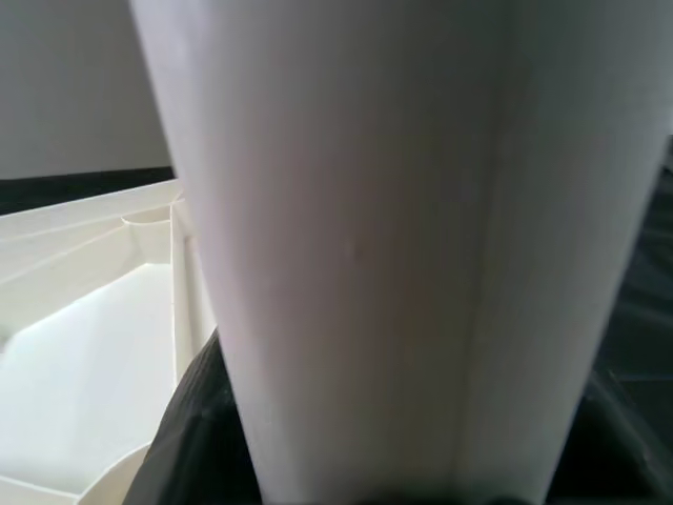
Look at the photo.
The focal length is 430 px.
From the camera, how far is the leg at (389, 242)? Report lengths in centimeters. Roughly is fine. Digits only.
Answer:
5
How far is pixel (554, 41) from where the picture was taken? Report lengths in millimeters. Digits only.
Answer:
42
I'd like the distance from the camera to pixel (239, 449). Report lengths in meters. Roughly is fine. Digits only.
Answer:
0.06
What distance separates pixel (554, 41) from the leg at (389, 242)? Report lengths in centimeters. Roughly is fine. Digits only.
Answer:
3
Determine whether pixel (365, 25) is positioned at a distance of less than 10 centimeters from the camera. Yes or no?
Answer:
yes
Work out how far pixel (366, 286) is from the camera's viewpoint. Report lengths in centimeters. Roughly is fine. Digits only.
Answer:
5
